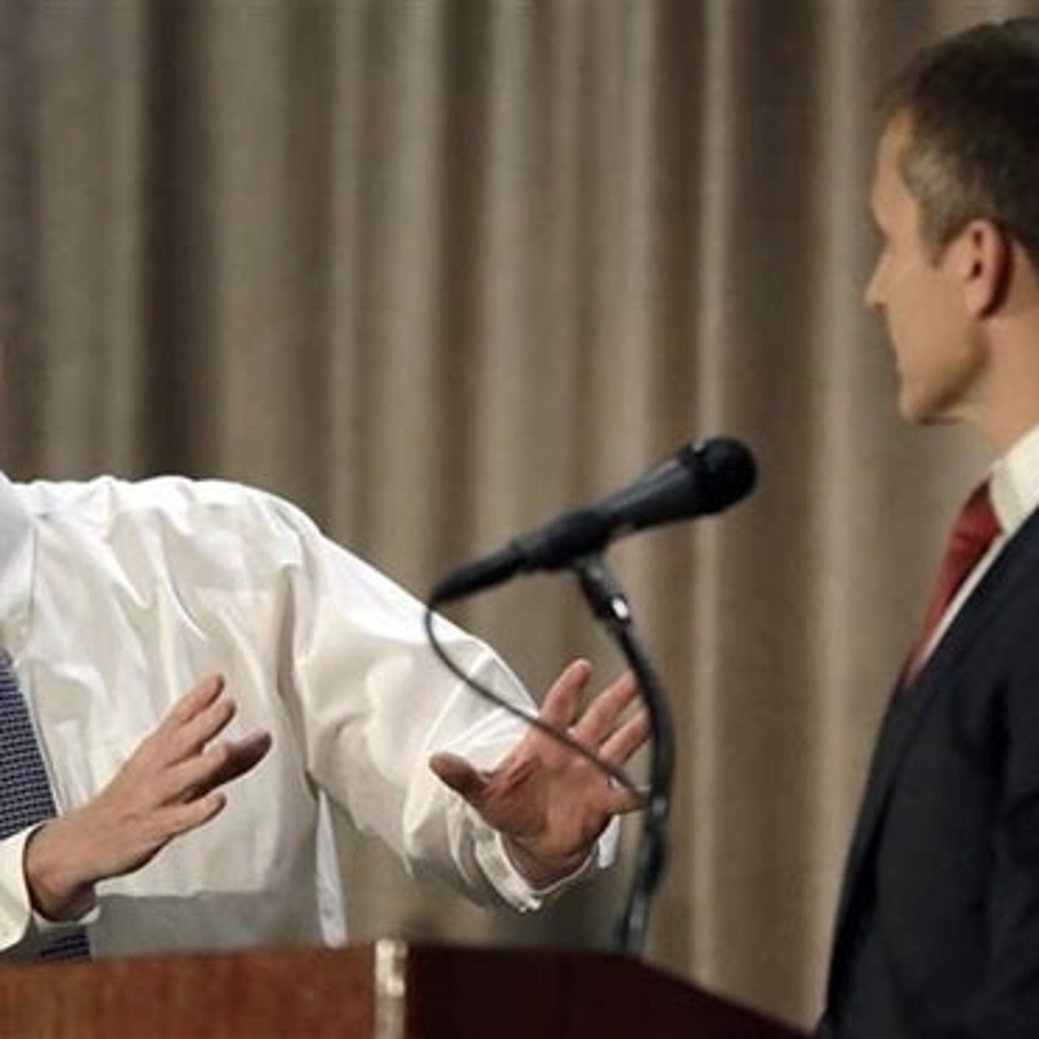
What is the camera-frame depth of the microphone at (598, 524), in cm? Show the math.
Opposite edges: (432, 588), (758, 468)
Actual size parallel to the image plane ≈ 27.9 cm
Size in the image = √((758 - 432)² + (588 - 468)²) = 347 px
Focal length ≈ 7170 px
Distance = focal length · actual size / size in the image = 7170 · 27.9 / 347 = 576.5 cm
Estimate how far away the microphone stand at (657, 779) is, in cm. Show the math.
Opposite edges: (599, 553), (642, 949)
Actual size parallel to the image plane ≈ 31.7 cm
Size in the image = √((642 - 599)² + (949 - 553)²) = 398 px
Distance = focal length · actual size / size in the image = 7170 · 31.7 / 398 = 571.1 cm
